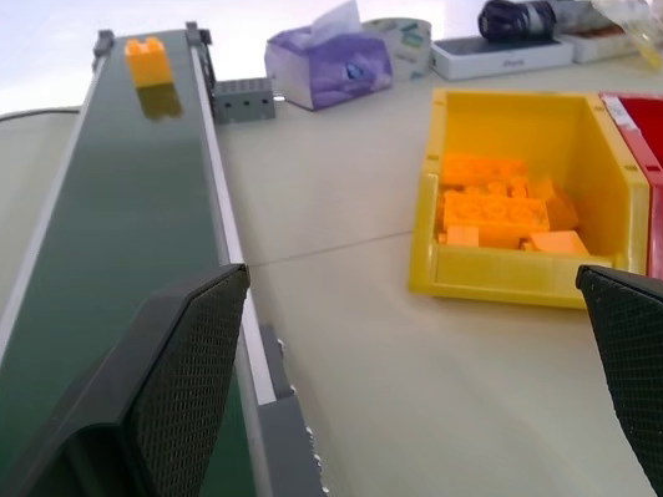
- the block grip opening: 33 mm
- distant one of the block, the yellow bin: The block
